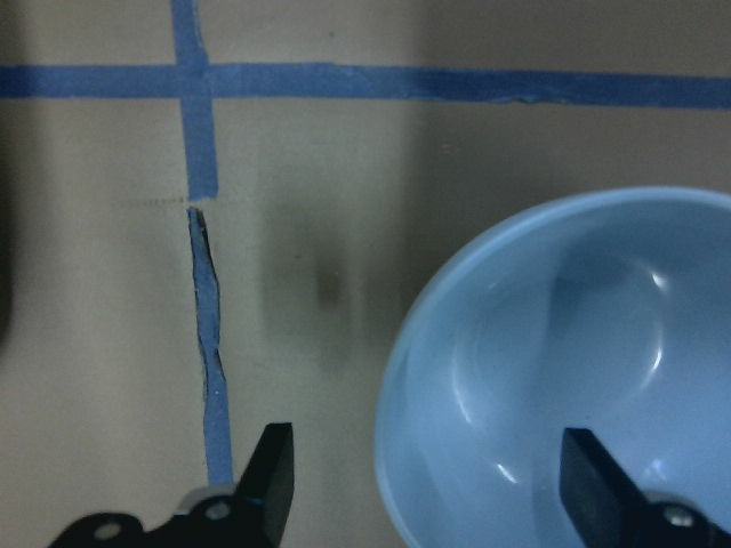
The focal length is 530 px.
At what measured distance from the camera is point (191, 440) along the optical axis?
0.205 metres

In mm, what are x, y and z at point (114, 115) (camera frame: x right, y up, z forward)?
(-80, 49, 166)

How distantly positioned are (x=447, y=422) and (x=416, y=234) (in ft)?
0.223

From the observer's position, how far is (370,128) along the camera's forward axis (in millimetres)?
167

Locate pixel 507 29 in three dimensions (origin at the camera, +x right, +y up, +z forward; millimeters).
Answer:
(41, 73, 158)

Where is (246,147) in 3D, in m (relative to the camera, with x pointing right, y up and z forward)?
(-0.040, 0.040, 0.169)

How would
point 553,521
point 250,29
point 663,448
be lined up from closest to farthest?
point 553,521, point 250,29, point 663,448

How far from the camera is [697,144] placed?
17.0 cm

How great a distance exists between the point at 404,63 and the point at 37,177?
0.124 m

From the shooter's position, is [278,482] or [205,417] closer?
[278,482]

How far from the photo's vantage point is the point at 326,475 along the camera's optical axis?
212 mm

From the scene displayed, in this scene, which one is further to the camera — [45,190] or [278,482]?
[45,190]

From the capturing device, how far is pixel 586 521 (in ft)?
0.390

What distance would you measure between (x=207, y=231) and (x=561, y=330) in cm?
12.6

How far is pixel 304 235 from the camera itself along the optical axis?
7.05 inches

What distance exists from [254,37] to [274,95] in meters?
0.017

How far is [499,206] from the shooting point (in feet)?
0.577

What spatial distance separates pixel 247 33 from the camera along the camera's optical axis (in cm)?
15.9

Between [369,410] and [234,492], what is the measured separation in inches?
3.71

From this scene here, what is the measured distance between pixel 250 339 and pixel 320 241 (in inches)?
1.79

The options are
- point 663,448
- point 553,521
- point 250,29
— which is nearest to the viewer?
point 553,521

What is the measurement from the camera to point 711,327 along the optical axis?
0.567 ft

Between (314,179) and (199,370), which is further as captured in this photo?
(199,370)
